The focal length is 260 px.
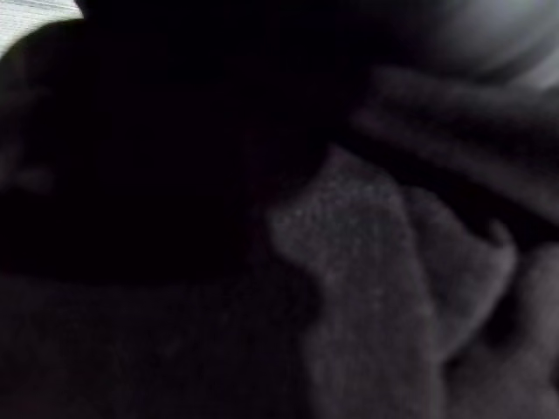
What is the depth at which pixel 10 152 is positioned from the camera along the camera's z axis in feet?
0.206

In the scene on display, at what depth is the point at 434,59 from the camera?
87mm

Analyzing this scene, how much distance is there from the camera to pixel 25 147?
0.212ft

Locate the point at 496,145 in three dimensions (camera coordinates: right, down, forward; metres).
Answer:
(0.042, -0.014, 0.052)

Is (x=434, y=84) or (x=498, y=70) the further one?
(x=498, y=70)

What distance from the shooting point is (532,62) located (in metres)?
0.101

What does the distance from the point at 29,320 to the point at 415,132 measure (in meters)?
0.082

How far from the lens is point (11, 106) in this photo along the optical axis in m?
0.067

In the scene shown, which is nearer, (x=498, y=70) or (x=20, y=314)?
(x=20, y=314)

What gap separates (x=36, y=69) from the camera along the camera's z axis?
0.242 feet

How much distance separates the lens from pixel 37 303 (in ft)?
0.152

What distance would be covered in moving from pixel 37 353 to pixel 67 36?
8.8 cm

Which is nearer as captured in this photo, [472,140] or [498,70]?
[472,140]

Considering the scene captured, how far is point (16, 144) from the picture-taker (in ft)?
0.210

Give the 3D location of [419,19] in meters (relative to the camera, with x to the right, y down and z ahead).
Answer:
(0.042, -0.063, 0.084)

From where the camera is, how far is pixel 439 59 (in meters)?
0.088

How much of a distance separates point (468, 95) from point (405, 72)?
1.5 cm

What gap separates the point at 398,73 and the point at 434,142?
0.019 m

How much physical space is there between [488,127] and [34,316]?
0.091 metres

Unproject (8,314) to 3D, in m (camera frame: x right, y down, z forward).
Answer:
(-0.048, 0.017, 0.044)
